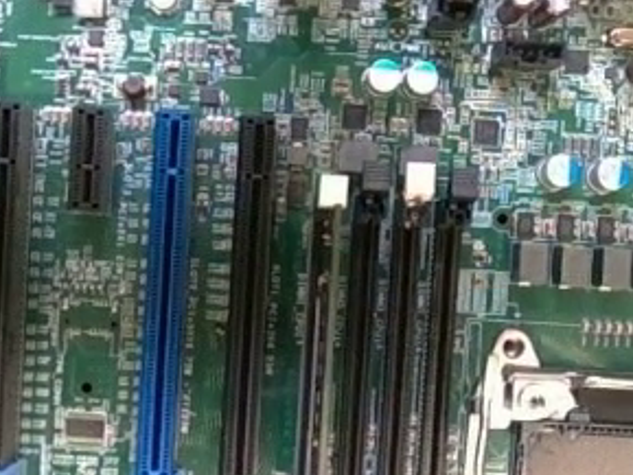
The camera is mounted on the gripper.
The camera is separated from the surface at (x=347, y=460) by 215 mm.
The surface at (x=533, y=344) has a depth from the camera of 222 mm.
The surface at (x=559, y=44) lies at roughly 216 mm from the camera.
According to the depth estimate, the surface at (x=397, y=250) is 216 mm from the camera.
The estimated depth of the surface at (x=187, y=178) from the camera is 210 mm.
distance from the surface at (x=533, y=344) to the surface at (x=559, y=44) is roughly 74 mm
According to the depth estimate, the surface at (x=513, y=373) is 218 mm from the camera.
